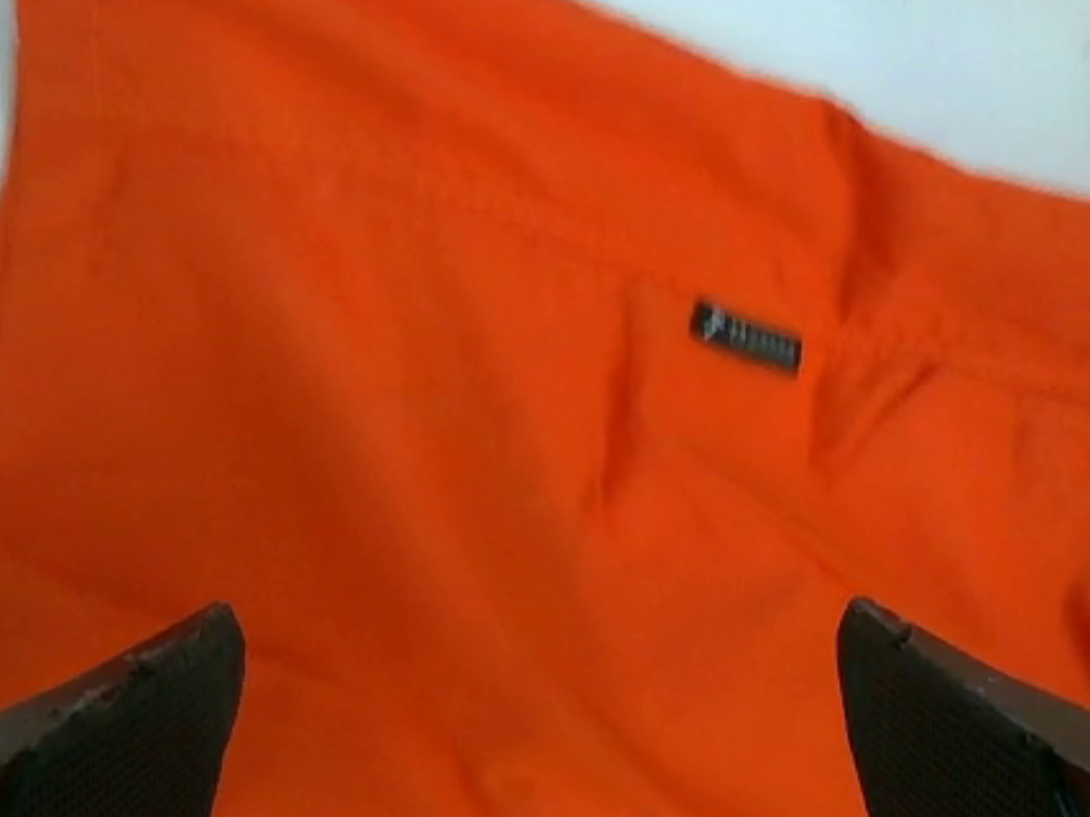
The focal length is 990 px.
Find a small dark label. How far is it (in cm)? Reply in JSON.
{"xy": [744, 338], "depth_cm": 31.2}
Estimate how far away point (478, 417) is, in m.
0.28
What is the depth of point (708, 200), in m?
0.32
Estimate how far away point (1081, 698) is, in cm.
32.5
